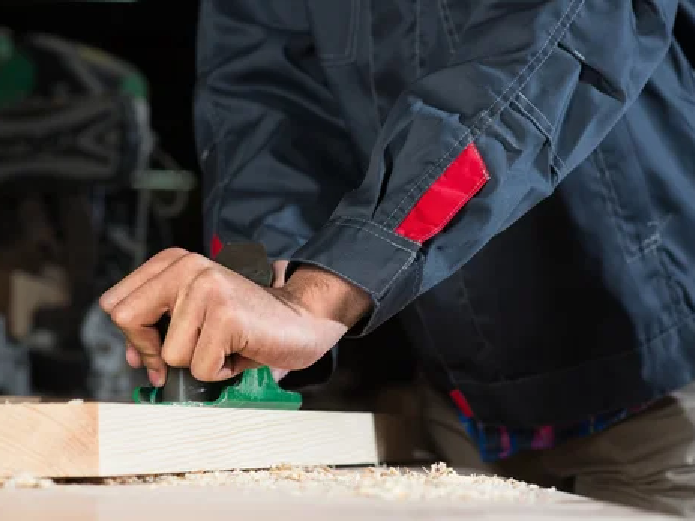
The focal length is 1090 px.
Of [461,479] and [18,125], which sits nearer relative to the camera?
[461,479]

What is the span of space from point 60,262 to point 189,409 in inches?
116

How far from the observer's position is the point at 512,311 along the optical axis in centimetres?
126

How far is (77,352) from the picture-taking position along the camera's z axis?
11.1 ft

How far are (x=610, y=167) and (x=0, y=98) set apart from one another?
2.87 m

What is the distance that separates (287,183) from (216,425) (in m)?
0.49

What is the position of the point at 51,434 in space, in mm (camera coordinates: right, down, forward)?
(-205, 121, 751)

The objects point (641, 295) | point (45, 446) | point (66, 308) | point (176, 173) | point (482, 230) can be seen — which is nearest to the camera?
point (45, 446)

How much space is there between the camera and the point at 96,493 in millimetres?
720

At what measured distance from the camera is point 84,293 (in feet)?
11.1

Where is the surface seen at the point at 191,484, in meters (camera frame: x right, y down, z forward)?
(-0.11, 0.16, 0.80)

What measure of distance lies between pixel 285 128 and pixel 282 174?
0.22 ft

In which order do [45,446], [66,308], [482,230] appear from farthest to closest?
[66,308]
[482,230]
[45,446]

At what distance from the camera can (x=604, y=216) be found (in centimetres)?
120

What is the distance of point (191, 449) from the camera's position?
843mm

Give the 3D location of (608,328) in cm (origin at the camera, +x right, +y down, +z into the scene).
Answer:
(29, 8, 122)

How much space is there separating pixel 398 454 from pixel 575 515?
1.92ft

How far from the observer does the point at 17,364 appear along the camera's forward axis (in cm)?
355

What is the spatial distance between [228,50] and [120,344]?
2.09m

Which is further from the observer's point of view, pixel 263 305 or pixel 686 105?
pixel 686 105

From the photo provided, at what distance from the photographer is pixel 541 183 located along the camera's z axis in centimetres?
94

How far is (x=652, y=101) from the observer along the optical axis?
1230 millimetres

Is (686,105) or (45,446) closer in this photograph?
(45,446)
